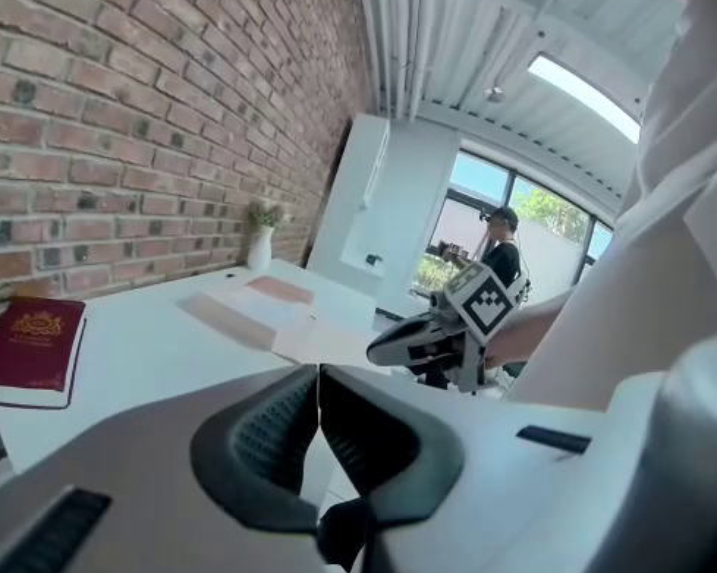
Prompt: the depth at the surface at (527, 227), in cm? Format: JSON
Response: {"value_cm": 320.0}

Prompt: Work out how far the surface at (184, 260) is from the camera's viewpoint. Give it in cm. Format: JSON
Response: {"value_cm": 58.1}

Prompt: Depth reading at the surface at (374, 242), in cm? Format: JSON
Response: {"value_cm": 301.1}

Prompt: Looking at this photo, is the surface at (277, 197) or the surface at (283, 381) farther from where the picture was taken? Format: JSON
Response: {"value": "surface at (277, 197)"}

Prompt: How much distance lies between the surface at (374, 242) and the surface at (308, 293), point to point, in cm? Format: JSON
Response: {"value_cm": 234.8}

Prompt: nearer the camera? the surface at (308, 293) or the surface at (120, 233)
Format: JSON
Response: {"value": "surface at (120, 233)"}

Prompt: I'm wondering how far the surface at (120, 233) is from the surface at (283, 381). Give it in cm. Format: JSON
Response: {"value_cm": 59.8}

